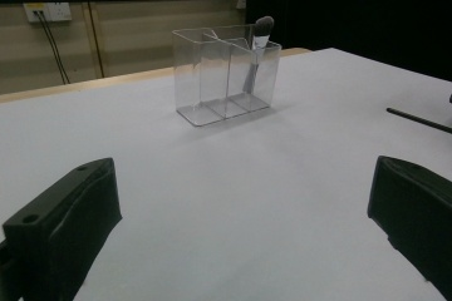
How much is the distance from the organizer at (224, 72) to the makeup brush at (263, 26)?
Approximately 2.5 inches.
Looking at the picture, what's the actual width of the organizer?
5.2 inches or so.
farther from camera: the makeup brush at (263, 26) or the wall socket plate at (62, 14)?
The wall socket plate is the farther one.
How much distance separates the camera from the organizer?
Estimated at 12.2 inches.
